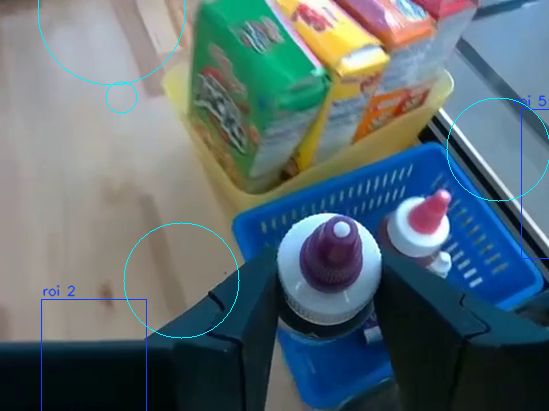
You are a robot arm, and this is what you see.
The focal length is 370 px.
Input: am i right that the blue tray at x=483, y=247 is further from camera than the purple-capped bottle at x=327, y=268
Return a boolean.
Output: true
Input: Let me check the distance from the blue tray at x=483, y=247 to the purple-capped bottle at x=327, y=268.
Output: 19.6 cm
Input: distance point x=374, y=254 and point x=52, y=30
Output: 43.4 cm
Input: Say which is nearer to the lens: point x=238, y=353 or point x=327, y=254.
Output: point x=238, y=353
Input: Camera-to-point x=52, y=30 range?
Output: 39.0 cm
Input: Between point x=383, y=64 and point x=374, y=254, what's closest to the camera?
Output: point x=374, y=254
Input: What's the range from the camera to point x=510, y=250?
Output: 21.7 cm
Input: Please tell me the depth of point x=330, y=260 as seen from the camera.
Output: 8.2 cm
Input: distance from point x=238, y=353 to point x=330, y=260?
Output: 3.1 cm
